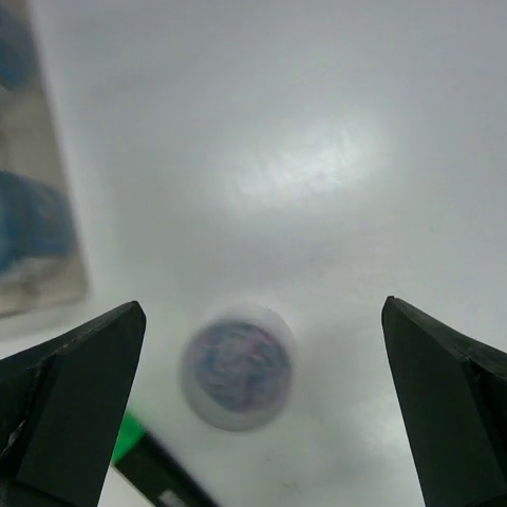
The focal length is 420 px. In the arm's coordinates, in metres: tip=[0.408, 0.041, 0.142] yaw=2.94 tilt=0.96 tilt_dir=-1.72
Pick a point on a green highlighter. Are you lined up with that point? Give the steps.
Green highlighter: pixel (142, 459)
Where the gripper would land if lowered vertically: (284, 301)
Error right in the image ≈ -0.088 m
Error up in the image ≈ -0.095 m
Image right, in the arm's axes = (cos(yaw), sin(yaw)) = (cos(2.94), sin(2.94)) = (-0.980, 0.200)
Image up, in the arm's axes = (-sin(yaw), cos(yaw)) = (-0.200, -0.980)
Move = error right × image right + error up × image up = -0.088 × (-0.980, 0.200) + (-0.095) × (-0.200, -0.980) = (0.105, 0.075) m
Goal = tip + move = (0.408, 0.041) + (0.105, 0.075) = (0.513, 0.116) m
Distance to move = √(0.105² + 0.075²) = 0.129 m
Lined up (within 0.02 m)? 0.129 ≥ 0.02, so no
